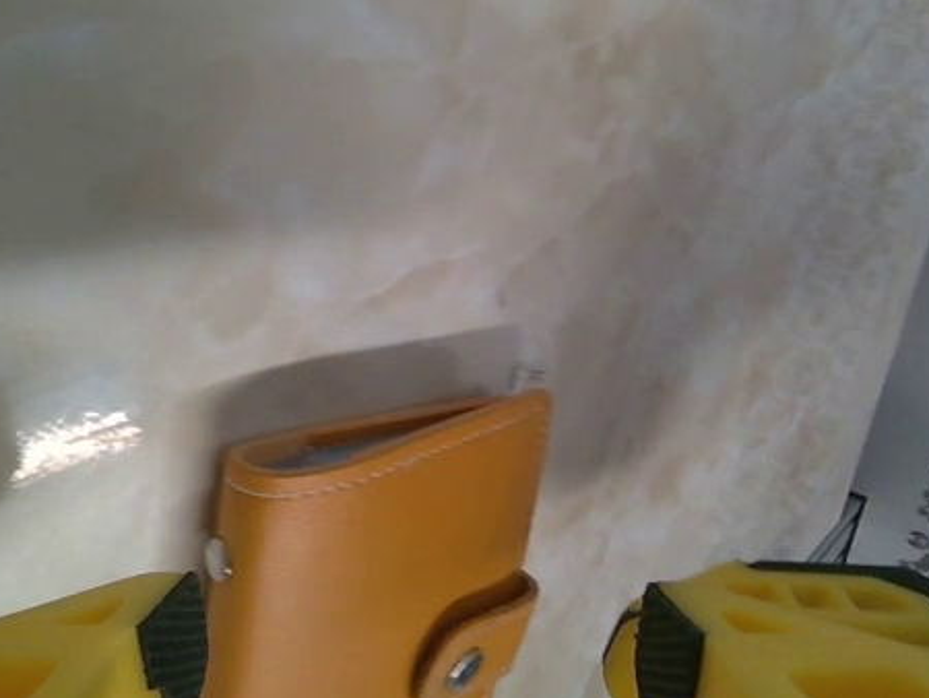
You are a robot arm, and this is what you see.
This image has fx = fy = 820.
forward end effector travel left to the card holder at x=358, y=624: 3 cm
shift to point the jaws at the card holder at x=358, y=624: 1 cm left and 3 cm down
